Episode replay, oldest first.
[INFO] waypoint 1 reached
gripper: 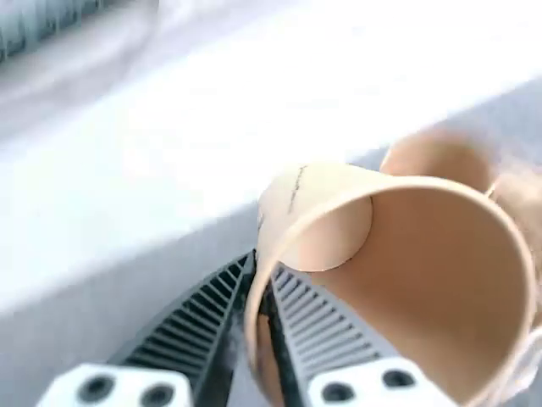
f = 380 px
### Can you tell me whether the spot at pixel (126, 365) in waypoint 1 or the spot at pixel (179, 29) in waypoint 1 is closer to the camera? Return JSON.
{"result": "spot at pixel (126, 365) in waypoint 1"}

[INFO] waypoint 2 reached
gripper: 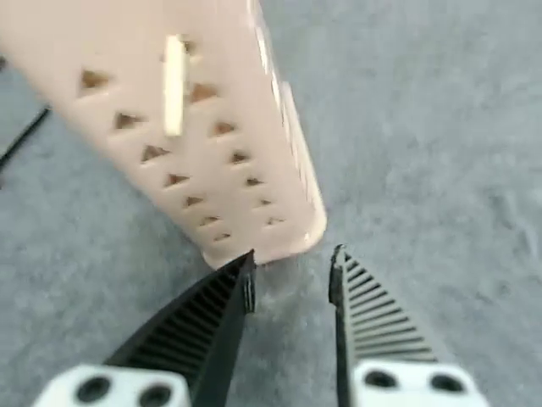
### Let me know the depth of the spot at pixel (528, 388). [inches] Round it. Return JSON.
{"result_in": 5}

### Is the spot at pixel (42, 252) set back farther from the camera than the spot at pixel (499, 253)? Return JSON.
{"result": true}

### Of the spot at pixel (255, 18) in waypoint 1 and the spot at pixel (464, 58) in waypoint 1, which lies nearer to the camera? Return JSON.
{"result": "spot at pixel (255, 18) in waypoint 1"}

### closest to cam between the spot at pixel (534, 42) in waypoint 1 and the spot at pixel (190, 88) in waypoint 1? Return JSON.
{"result": "spot at pixel (190, 88) in waypoint 1"}

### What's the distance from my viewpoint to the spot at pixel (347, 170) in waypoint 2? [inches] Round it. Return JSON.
{"result_in": 8}

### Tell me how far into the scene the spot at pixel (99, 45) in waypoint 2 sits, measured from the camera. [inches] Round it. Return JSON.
{"result_in": 4}

